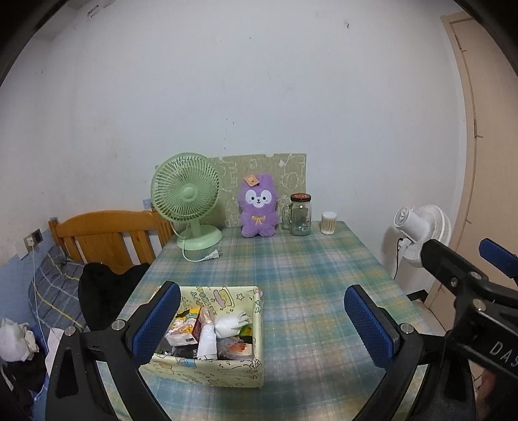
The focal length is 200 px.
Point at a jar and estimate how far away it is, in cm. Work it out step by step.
Pixel: (300, 213)
Endpoints: (296, 193), (296, 235)
Size in pixels = 235 - 193 = 42 px
Physical size: about 15.1 cm
Distance from the camera = focal length * physical size / size in pixels = 200 * 15.1 / 42 = 71.9 cm
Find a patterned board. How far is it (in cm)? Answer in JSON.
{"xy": [291, 174], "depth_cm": 74.4}
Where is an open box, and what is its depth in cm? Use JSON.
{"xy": [226, 372], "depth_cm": 20.8}
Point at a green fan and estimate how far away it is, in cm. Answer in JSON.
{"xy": [185, 194], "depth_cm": 53.2}
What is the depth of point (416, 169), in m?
0.73
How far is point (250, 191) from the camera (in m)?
0.70
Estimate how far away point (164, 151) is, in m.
0.68
